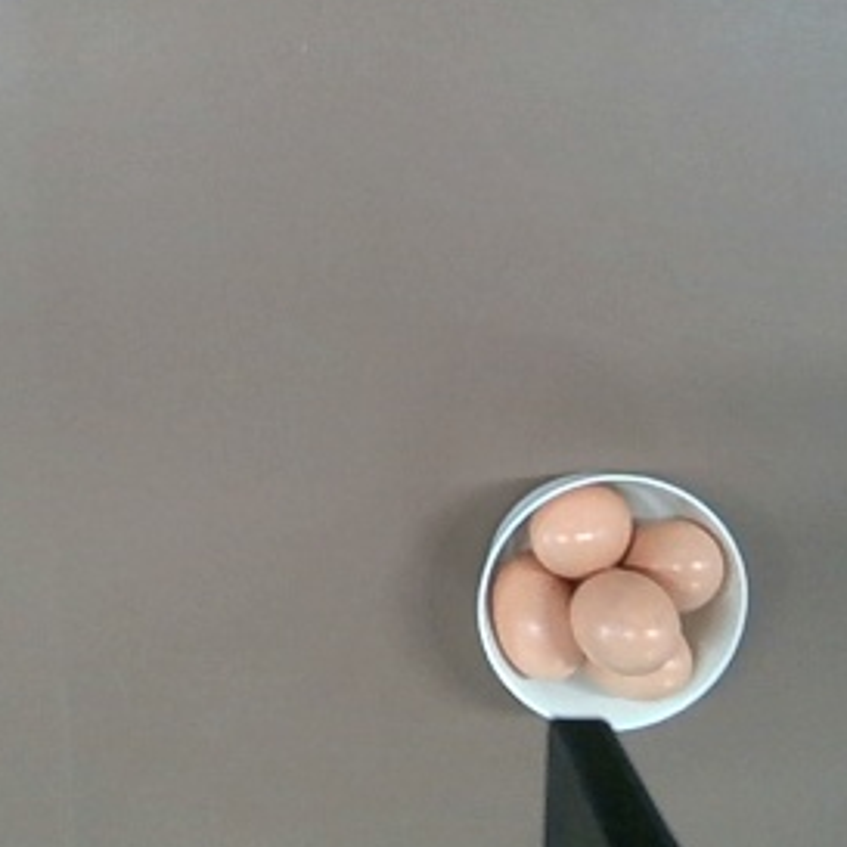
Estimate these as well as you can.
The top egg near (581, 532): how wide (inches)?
1.8 in
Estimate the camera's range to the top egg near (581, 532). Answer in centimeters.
51.6 cm
